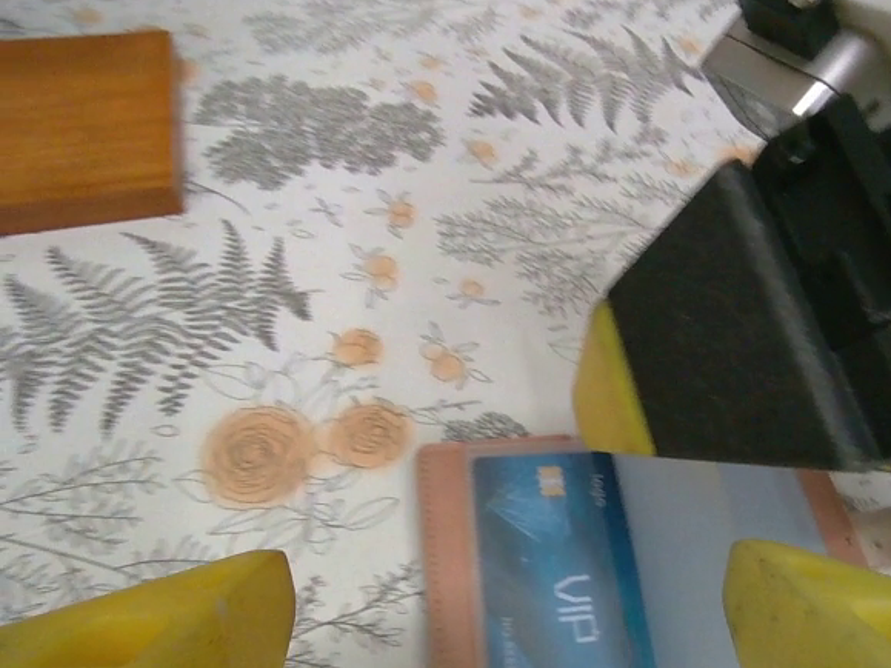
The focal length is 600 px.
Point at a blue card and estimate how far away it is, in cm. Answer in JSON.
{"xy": [570, 651], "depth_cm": 19.0}
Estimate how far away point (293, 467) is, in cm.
22.2
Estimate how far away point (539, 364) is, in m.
0.26
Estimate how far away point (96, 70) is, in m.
0.30
